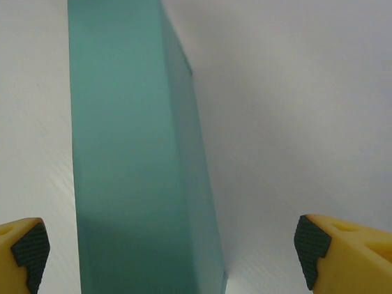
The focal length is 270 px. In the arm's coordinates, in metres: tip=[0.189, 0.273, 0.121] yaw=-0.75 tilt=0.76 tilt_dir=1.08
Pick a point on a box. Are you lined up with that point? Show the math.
Box: pixel (133, 154)
Going straight down, the gripper lands at: (173, 229)
Gap right in the image ≈ -0.012 m
Gap up in the image ≈ 0.026 m
Image right, in the arm's axes = (cos(yaw), sin(yaw)) = (cos(-0.75), sin(-0.75)) = (0.732, -0.682)
Image up, in the arm's axes = (-sin(yaw), cos(yaw)) = (0.682, 0.732)
Move = gap right × image right + gap up × image up = -0.012 × (0.732, -0.682) + 0.026 × (0.682, 0.732) = (0.009, 0.027) m
Target = tip + move = (0.189, 0.273) + (0.009, 0.027) = (0.198, 0.300) m
Distance to move = √(0.009² + 0.027²) = 0.028 m
Lined up (within 0.02 m)? 0.028 ≥ 0.02, so no
